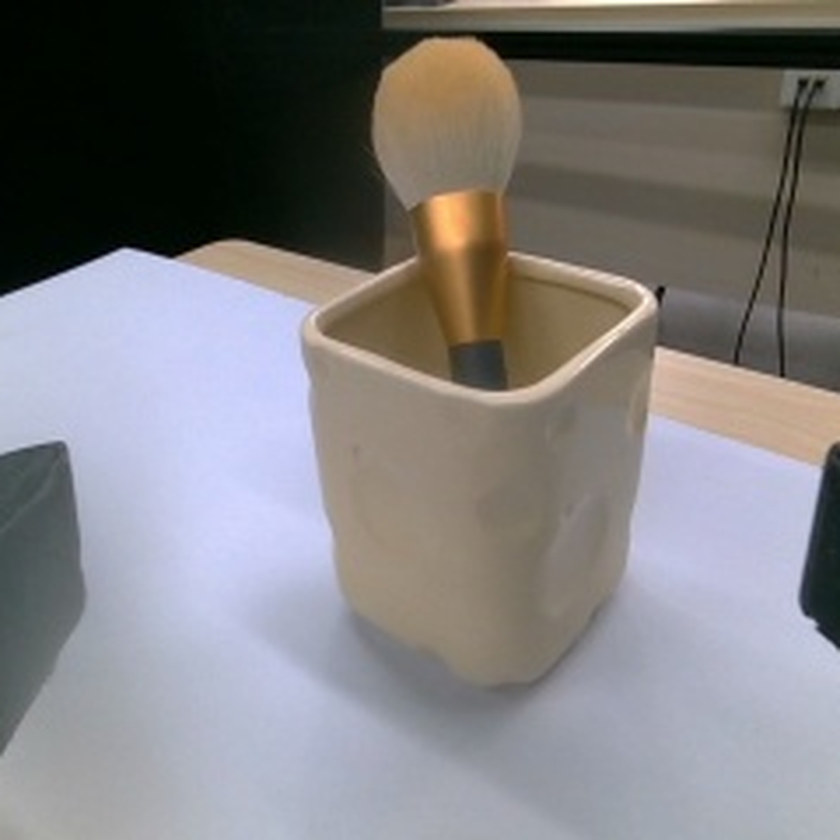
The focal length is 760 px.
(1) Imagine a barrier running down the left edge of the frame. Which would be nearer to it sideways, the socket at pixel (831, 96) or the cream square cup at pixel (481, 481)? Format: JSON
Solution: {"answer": "the cream square cup"}
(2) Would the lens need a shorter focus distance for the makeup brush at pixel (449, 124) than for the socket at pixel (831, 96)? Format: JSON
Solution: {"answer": "yes"}
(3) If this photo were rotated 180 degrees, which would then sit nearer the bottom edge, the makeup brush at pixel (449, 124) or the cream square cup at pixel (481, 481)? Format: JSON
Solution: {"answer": "the makeup brush"}
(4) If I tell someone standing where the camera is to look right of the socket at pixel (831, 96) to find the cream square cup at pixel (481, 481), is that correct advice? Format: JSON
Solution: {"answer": "no"}
